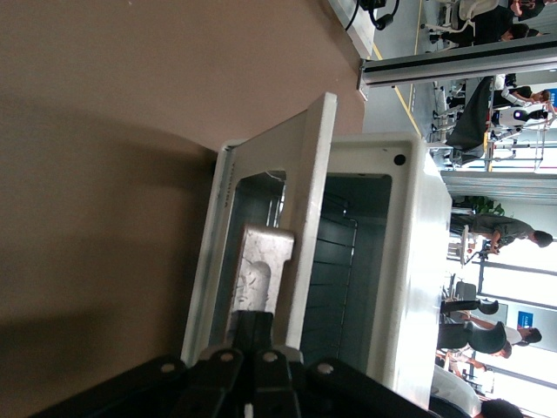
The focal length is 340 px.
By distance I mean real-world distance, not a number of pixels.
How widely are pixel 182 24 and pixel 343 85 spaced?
1.243 feet

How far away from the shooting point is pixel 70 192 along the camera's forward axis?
23.2 centimetres

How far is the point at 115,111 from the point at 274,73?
234mm

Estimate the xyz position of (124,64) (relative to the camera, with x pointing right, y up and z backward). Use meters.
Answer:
(-0.123, 0.113, -0.258)

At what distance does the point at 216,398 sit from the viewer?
85mm

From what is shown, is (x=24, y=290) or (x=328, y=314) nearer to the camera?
(x=24, y=290)

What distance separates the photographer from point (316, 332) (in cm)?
40.4

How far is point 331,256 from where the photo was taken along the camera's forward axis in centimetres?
41.2

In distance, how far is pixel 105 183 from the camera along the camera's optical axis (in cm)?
25.3

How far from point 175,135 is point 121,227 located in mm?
96

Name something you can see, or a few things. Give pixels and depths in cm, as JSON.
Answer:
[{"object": "door", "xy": [300, 226], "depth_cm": 16.4}, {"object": "handle", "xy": [259, 266], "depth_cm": 15.0}, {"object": "oven", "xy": [392, 261], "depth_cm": 21.5}]

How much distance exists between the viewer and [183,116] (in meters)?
0.311

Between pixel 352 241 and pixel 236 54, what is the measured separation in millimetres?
273

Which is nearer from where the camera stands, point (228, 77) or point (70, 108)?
point (70, 108)

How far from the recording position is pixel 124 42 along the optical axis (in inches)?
10.12

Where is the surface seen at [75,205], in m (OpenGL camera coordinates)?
(-0.146, 0.003, -0.235)

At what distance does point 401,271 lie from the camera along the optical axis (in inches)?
8.40

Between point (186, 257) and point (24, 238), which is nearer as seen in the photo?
point (24, 238)
